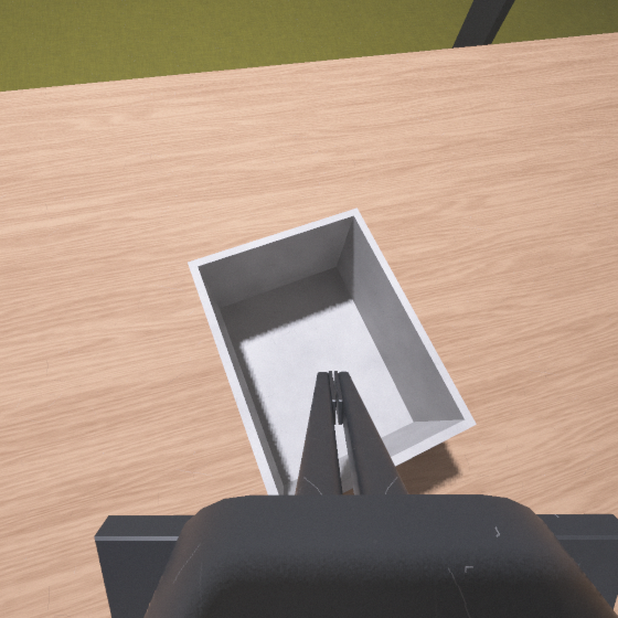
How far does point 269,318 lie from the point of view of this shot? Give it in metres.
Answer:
approx. 0.287 metres
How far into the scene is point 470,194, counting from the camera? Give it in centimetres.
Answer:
approx. 35.5 centimetres
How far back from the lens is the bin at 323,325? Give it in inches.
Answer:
approx. 11.4 inches
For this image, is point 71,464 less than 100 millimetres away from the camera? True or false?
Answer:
false
